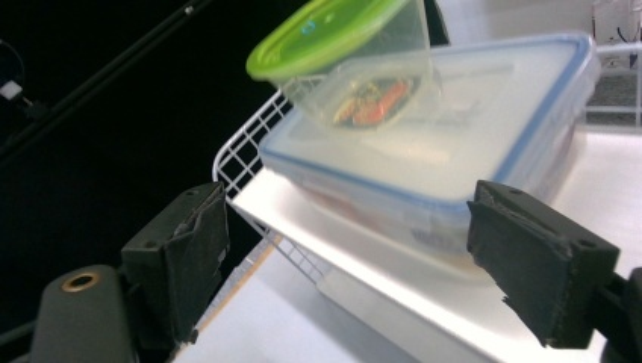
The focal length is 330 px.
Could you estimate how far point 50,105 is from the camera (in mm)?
883

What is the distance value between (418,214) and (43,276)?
1220mm

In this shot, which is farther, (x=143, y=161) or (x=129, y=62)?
(x=143, y=161)

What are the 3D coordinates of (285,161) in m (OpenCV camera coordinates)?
(-0.025, -0.015, 0.237)

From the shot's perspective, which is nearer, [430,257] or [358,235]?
[430,257]

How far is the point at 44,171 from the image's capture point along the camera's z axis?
925 mm

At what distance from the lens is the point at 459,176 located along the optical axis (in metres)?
0.143

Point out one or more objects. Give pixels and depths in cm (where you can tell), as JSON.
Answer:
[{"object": "box", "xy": [455, 144], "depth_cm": 15.6}, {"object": "tub", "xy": [341, 46]}]

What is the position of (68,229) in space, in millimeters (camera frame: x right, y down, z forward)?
(-764, 142, 993)

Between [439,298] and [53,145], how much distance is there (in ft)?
3.685

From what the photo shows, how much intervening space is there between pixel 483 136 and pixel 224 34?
1.149 meters

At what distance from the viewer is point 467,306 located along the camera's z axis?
16.6 cm

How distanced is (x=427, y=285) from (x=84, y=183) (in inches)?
44.32

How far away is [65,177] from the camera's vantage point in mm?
962

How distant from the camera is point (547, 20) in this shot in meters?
1.340

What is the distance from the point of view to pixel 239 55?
1169 millimetres

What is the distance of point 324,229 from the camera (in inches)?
10.29

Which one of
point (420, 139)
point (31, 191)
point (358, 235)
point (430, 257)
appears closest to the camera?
point (420, 139)
